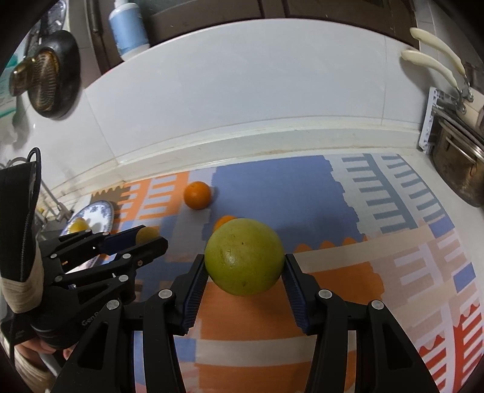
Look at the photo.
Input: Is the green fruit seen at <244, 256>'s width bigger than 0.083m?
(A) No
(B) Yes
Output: A
